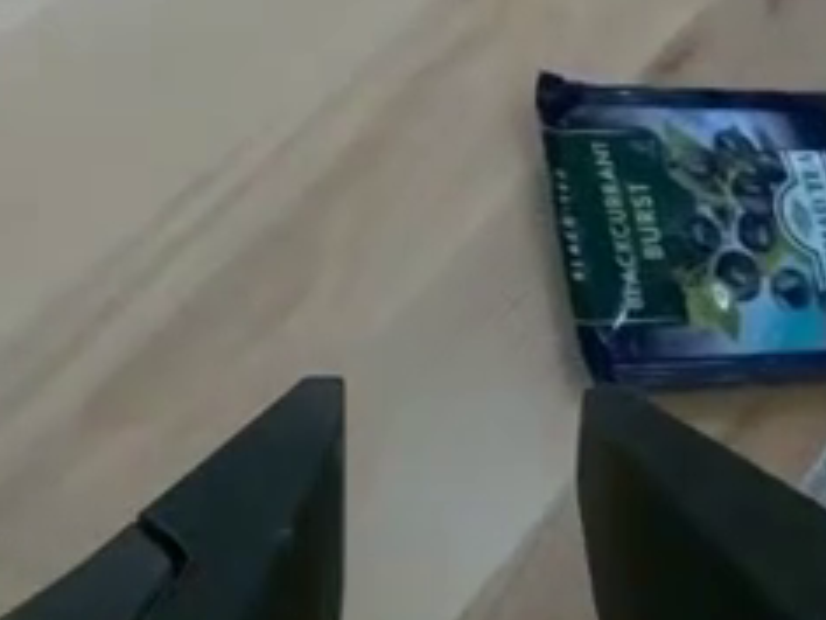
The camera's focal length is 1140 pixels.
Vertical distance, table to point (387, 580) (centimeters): 0.0
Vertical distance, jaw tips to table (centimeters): 8.8
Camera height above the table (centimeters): 19.0
